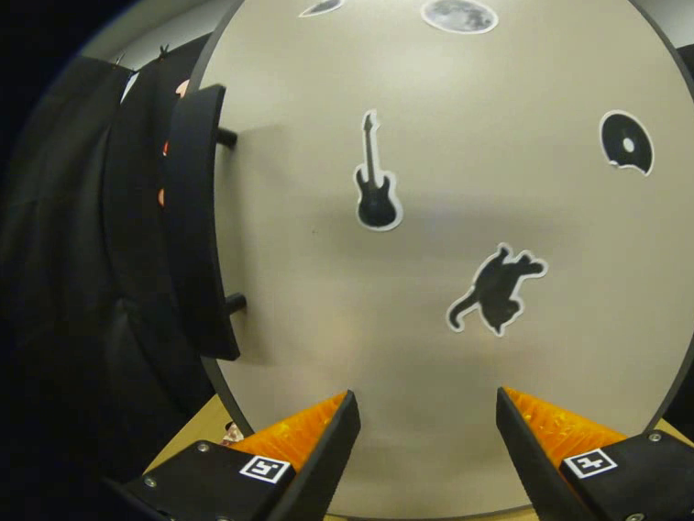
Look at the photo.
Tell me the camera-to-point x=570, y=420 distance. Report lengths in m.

Around 0.071 metres

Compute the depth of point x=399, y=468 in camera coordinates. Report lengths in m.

Around 0.151 metres

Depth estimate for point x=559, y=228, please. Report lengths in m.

Around 0.101 metres

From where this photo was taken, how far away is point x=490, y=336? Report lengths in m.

Around 0.118 metres

